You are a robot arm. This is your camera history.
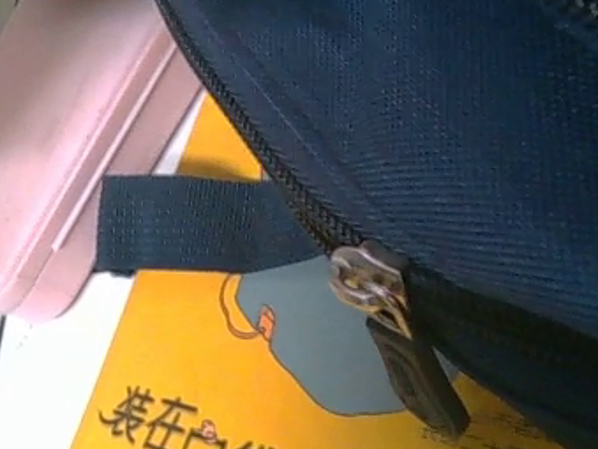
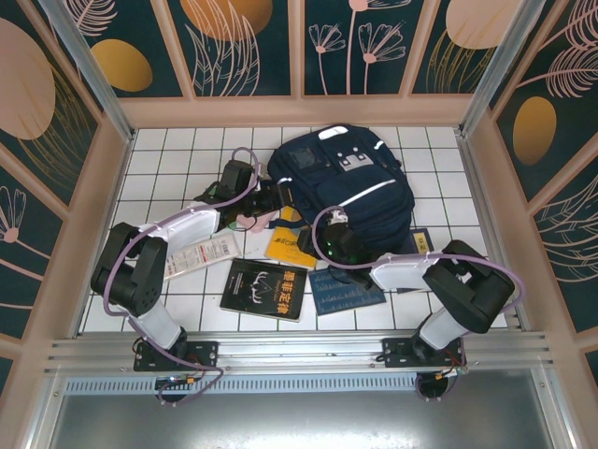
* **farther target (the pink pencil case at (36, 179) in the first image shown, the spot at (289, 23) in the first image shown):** The pink pencil case at (36, 179) in the first image shown.
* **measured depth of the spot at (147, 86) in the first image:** 210 millimetres.
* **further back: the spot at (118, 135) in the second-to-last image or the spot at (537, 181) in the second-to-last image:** The spot at (118, 135) in the second-to-last image.
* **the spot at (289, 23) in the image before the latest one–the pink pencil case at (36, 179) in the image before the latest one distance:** 139 millimetres.
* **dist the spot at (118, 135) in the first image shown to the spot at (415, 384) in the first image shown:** 140 millimetres.
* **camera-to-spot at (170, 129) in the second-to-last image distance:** 218 millimetres.
